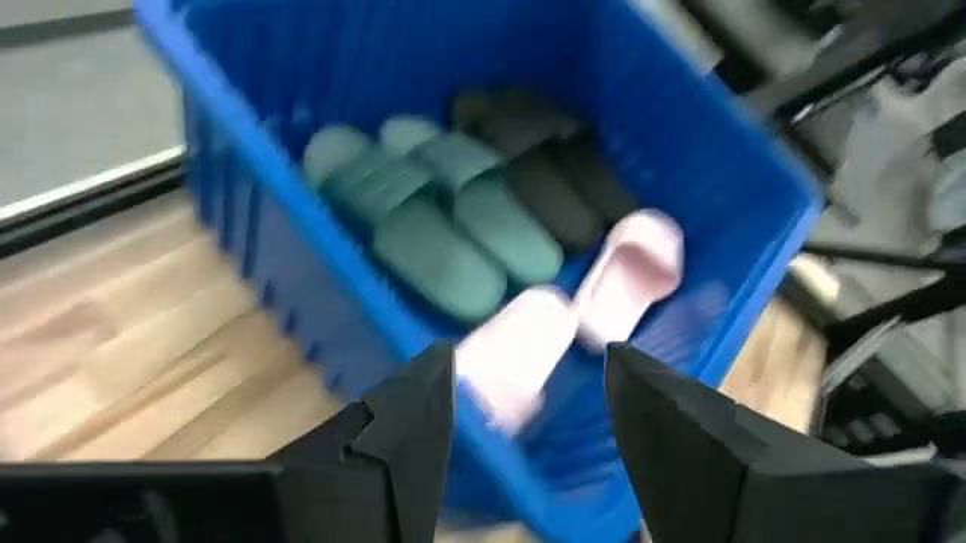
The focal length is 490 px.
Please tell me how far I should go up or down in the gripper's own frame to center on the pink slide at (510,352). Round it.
6in down.
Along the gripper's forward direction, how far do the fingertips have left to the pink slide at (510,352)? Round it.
12in.
